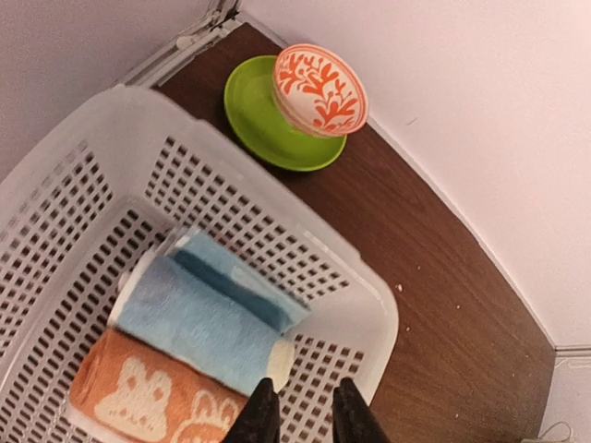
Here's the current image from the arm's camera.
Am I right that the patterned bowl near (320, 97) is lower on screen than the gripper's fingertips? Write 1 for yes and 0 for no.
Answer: 0.
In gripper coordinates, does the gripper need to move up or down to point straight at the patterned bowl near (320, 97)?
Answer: Up.
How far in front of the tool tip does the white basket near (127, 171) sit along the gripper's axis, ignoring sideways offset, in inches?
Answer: 5.6 inches.
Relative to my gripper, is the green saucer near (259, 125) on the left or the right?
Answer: Left.
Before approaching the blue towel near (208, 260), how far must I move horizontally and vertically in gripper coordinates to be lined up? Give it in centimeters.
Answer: 7.4 centimeters left, 2.6 centimeters down.
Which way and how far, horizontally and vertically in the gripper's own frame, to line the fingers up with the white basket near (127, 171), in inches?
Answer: 5.3 inches left, 1.7 inches up.
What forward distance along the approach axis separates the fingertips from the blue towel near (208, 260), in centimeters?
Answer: 13.2 centimeters.
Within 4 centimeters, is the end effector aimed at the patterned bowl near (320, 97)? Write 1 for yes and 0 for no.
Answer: 0
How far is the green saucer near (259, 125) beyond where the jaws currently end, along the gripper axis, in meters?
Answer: 0.269 meters.
